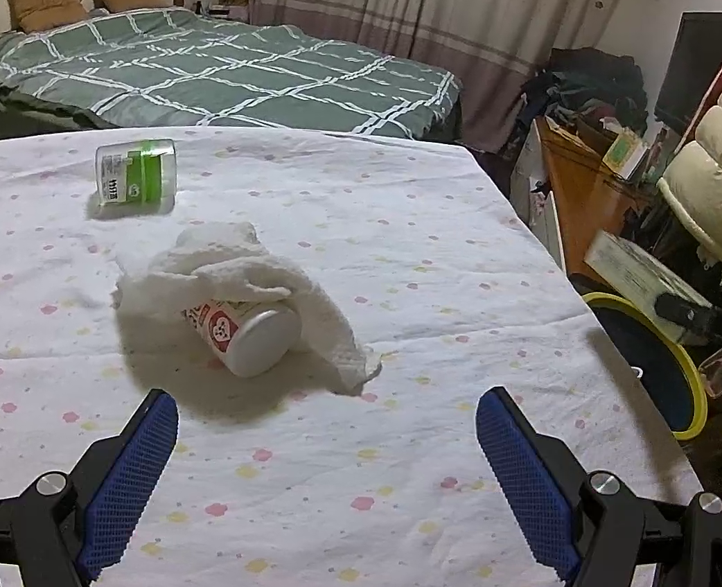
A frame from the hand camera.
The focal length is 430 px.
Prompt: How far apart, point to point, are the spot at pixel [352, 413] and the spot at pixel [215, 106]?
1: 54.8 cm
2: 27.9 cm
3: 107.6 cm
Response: 3

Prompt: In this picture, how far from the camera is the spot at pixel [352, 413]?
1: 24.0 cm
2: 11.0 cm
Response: 1

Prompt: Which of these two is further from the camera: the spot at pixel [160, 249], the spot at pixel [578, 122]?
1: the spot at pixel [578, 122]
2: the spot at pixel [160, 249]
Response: 1

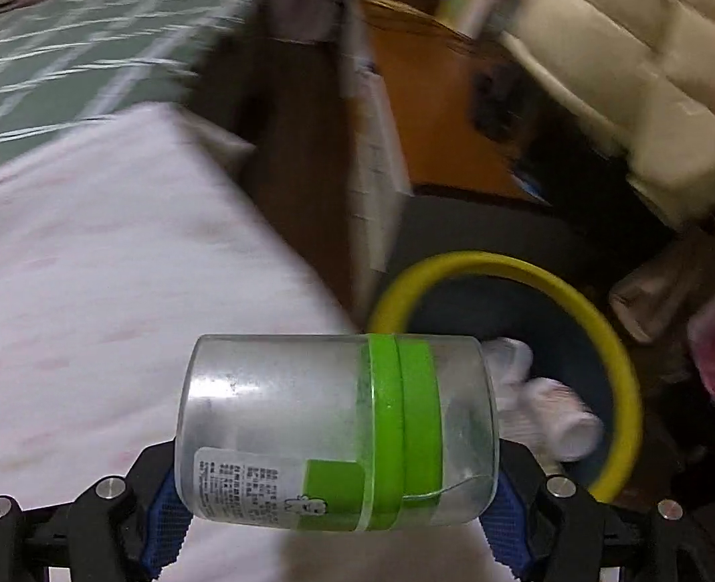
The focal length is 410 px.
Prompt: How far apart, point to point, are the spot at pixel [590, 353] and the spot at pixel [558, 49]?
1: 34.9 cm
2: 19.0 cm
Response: 1

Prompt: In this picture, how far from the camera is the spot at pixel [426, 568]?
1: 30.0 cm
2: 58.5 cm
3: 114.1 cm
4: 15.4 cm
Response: 4

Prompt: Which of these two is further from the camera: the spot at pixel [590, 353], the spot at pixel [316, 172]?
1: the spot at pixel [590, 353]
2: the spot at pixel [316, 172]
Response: 2

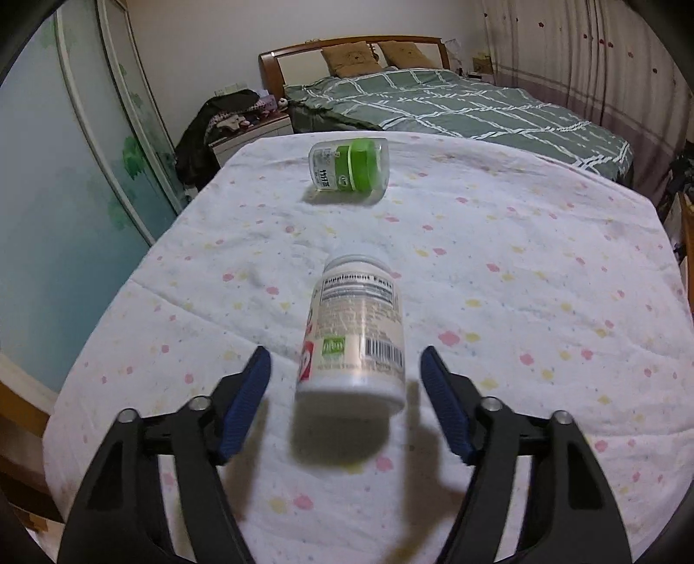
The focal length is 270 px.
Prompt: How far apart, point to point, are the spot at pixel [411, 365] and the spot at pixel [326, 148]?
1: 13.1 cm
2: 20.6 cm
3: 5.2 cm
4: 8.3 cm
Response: 2

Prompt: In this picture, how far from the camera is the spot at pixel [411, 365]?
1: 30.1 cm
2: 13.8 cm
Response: 2

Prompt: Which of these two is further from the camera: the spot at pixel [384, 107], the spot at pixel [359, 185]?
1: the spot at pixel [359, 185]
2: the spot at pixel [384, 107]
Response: 2

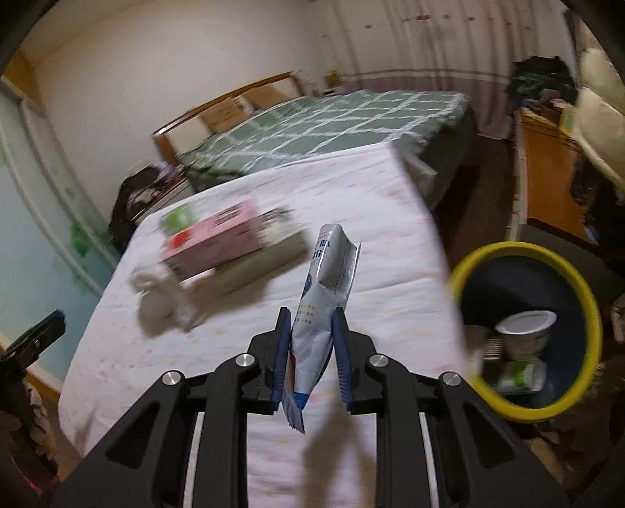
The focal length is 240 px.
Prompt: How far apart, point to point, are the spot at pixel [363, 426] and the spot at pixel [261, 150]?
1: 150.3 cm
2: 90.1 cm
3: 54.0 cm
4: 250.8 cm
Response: 1

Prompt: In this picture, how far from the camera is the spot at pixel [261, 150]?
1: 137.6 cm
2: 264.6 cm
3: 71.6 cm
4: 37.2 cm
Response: 1

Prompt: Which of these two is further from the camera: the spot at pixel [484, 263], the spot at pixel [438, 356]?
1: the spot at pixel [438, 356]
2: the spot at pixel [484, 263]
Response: 2

